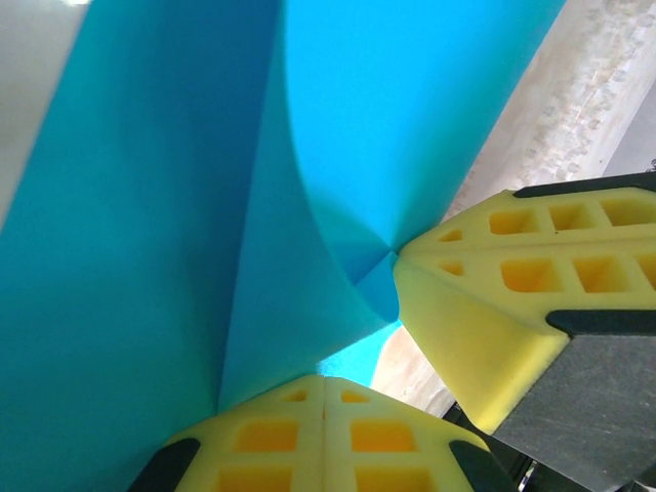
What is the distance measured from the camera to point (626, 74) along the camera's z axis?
250mm

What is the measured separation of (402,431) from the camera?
0.071 m

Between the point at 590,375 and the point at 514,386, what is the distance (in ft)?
0.038

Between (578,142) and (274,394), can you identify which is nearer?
(274,394)

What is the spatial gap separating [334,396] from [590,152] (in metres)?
0.306

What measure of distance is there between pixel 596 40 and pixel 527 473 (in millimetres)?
319

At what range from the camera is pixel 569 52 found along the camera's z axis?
0.135 metres

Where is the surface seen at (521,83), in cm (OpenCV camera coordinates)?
(5.7, -4.7, 11.4)

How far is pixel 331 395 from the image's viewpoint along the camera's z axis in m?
0.080

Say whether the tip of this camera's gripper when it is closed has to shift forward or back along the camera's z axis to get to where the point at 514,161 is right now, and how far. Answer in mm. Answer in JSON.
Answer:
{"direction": "forward", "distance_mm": 51}

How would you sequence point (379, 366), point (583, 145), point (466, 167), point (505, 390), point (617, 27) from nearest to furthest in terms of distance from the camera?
1. point (505, 390)
2. point (466, 167)
3. point (379, 366)
4. point (617, 27)
5. point (583, 145)

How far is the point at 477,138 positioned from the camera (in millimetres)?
110

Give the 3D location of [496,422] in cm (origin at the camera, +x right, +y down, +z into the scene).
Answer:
(3.4, 3.3, 7.7)

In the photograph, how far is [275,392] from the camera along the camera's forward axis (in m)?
0.082

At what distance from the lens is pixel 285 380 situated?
9.0 cm

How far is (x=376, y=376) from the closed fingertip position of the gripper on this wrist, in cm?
4.9

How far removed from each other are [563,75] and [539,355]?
0.123m

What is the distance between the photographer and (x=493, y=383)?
0.236 feet

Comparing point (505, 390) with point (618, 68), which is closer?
point (505, 390)

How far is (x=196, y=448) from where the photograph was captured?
62 millimetres

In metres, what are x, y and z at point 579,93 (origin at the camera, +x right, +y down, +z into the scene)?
(0.113, -0.068, 0.175)

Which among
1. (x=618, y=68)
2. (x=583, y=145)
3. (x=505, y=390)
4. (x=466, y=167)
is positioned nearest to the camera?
(x=505, y=390)

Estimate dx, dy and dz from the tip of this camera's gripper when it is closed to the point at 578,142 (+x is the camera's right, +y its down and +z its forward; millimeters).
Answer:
(149, -96, 139)

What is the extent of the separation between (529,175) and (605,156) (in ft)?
0.958

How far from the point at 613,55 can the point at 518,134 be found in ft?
0.360
